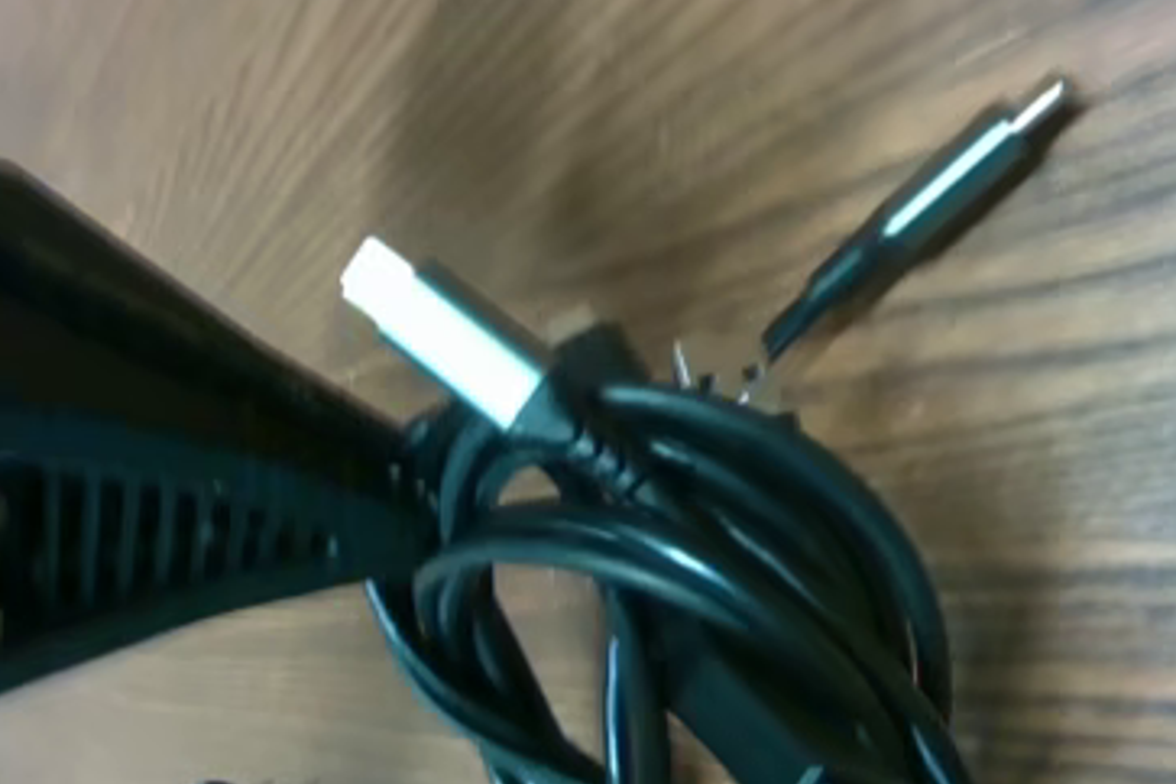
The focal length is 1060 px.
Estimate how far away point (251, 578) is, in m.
0.16
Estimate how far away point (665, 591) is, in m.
0.13
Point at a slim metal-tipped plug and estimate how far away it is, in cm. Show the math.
Location: (445, 325)
Edges: (417, 362), (471, 289)
Apparent span = √((471 - 417)² + (362 - 289)²) = 91 px
Physical span ≈ 1.1 cm
Depth = focal length · physical span / apparent span = 1060 · 1.1 / 91 = 12.8 cm
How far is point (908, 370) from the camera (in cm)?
15.7
